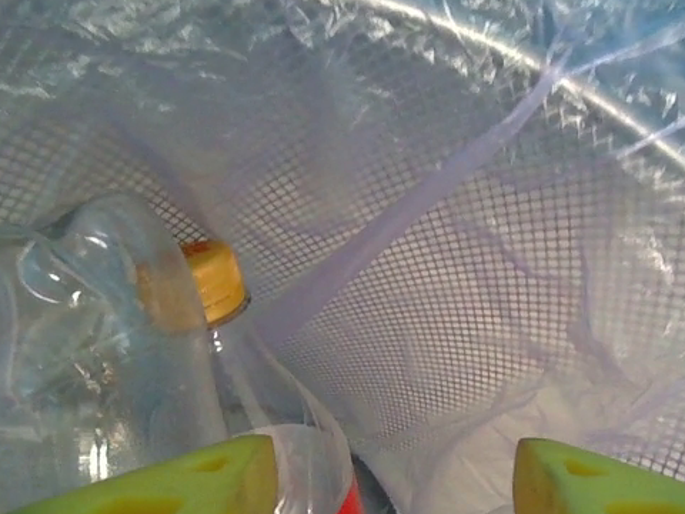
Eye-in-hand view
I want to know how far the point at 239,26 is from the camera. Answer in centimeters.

11

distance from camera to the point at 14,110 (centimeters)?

11

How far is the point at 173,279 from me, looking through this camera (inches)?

6

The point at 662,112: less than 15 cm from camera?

yes

